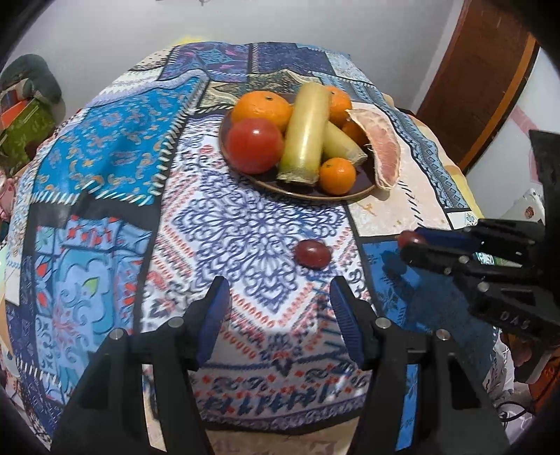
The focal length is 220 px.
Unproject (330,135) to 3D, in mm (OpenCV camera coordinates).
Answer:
(49, -90, 198)

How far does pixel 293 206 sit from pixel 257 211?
0.105 ft

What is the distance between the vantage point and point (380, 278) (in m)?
0.159

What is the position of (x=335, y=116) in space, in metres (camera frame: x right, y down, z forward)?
(0.067, -0.132, 0.232)

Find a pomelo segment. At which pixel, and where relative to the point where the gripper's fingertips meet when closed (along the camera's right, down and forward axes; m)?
(383, 147), offset (0.108, -0.116, 0.066)

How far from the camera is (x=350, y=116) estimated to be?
0.210m

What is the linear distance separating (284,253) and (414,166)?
25.0cm

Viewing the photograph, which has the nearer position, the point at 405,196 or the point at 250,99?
the point at 250,99

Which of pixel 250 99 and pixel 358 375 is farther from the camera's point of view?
pixel 250 99

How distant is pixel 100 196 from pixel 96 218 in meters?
0.028

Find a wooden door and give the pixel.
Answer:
[483,81]

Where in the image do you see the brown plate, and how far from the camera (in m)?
(305, 194), 0.184 m

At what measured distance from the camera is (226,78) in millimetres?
345

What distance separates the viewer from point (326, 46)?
104.2cm

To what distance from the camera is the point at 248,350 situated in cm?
11.8

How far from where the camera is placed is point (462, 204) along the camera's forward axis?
0.249 meters

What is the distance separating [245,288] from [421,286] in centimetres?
15.4

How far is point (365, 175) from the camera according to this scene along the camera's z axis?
0.215m

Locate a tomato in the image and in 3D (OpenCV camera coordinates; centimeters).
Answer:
[254,145], at (-2.0, -6.1, 15.7)

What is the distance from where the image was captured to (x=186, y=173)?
180 mm

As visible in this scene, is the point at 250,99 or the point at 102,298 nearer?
the point at 102,298
